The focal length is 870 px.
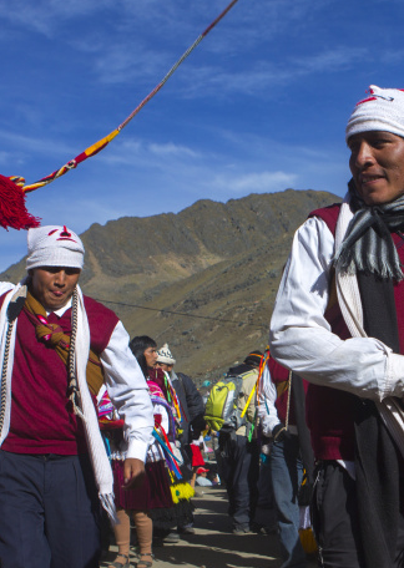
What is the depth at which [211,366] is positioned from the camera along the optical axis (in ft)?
226

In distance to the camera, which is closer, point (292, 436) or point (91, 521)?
point (91, 521)

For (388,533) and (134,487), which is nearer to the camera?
(388,533)

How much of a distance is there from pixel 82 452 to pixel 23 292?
84 centimetres

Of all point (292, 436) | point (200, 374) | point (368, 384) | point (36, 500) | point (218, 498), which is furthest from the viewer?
point (200, 374)

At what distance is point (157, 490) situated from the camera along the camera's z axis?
25.8 ft

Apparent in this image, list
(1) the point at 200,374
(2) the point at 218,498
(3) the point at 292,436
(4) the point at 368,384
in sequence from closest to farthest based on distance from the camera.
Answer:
(4) the point at 368,384, (3) the point at 292,436, (2) the point at 218,498, (1) the point at 200,374

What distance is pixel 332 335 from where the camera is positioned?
2450 mm

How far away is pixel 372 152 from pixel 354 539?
116 centimetres

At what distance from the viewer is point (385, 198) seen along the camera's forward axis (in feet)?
8.65

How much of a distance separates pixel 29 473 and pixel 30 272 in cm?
98

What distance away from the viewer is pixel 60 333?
13.6ft

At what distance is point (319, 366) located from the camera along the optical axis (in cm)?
241

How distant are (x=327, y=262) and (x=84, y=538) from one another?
2.19 m

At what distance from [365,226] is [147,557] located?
5813mm

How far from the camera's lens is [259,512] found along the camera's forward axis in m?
9.85

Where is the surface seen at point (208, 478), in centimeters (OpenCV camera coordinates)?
(13, 387, 1707)

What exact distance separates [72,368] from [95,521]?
765 millimetres

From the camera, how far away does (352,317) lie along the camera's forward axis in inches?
98.4

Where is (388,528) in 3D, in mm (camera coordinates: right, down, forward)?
(525, 690, 2401)

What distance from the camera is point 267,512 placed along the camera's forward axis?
9.82 meters

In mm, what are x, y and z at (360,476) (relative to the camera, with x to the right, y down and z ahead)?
(449, 545, 2417)

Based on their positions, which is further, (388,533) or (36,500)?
(36,500)
